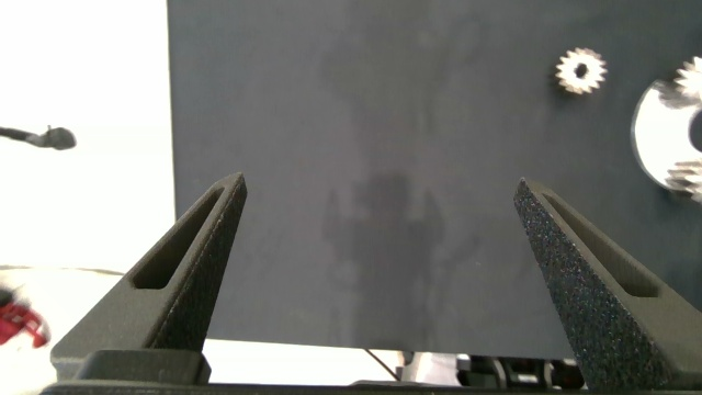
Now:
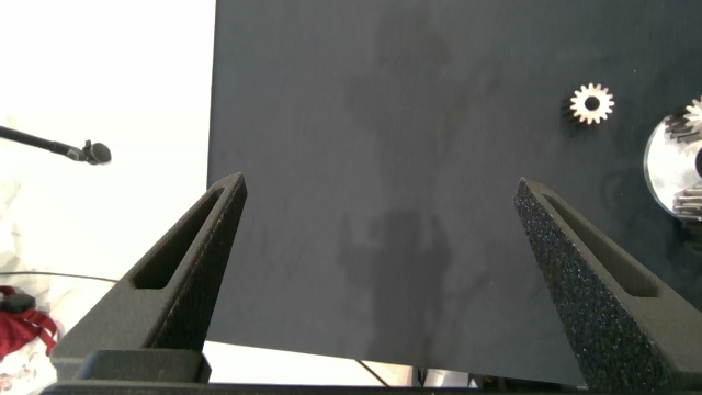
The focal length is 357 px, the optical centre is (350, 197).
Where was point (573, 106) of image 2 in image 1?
[559, 74]
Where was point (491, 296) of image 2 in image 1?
[478, 276]
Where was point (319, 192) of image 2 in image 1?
[295, 176]
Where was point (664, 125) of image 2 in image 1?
[654, 91]
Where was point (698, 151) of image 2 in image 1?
[690, 118]
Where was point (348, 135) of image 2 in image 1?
[322, 113]
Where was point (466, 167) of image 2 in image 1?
[449, 143]
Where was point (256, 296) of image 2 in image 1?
[234, 288]
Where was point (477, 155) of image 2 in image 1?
[461, 129]
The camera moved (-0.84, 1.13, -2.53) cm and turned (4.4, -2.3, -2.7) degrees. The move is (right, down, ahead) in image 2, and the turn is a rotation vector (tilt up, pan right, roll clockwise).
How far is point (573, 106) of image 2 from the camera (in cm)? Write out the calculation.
Same point in image 1: (559, 74)
Lens distortion: small
Without the rotation = (559, 74) rotated by (-4.4, 2.3, 2.7) degrees = (579, 112)
Parallax in x = 579 - 573 = 6 px, too small to triangulate
Estimated depth ≈ 37.2 cm
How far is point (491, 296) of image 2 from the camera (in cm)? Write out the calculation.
Same point in image 1: (478, 276)
Lens distortion: small
Without the rotation = (478, 276) rotated by (-4.4, 2.3, 2.7) degrees = (493, 313)
Parallax in y = 313 - 296 = 17 px
Pixels from centre = 313 - 197 = 116 px
Depth = (focal length * move down - pixels from centre * move ahead) / parallax = (357 * 1.13 - 116 * (-2.53)) / 17 = (403.41 - (-293.48)) / 17 = 696.89 / 17 = 41.0 cm
